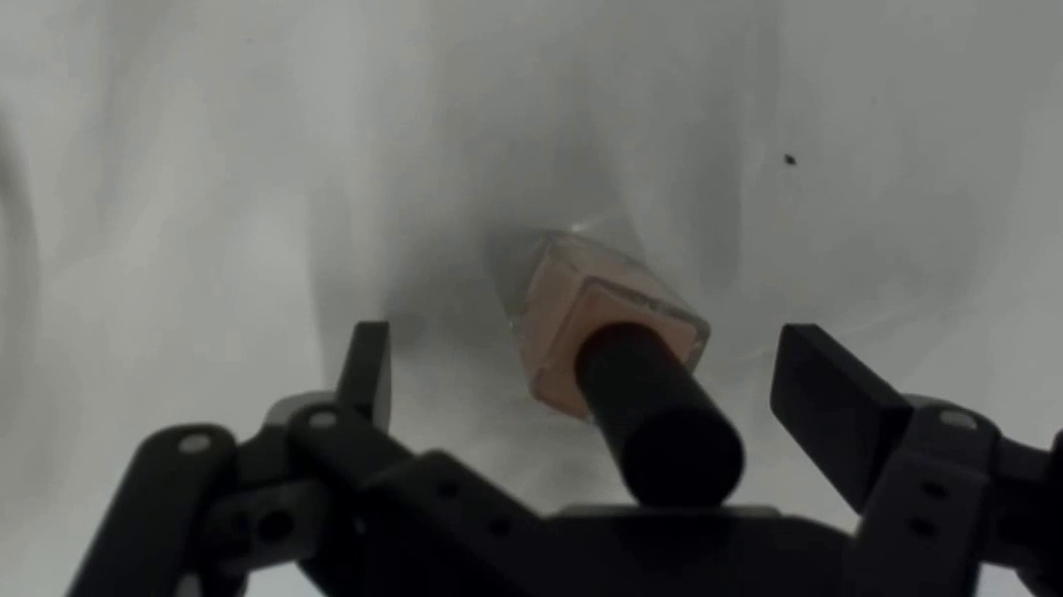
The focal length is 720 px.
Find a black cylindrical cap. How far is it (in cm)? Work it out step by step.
Location: (675, 446)
Opposite edges: (607, 442), (706, 393)
Apparent span = √((706 − 607)² + (442 − 393)²) = 110 px
Actual span ≈ 1.6 cm
Depth = focal length × actual span ÷ apparent span = 720 × 1.6 ÷ 110 = 10.5 cm
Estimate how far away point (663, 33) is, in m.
0.162
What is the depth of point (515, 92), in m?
0.165
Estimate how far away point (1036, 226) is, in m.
0.173
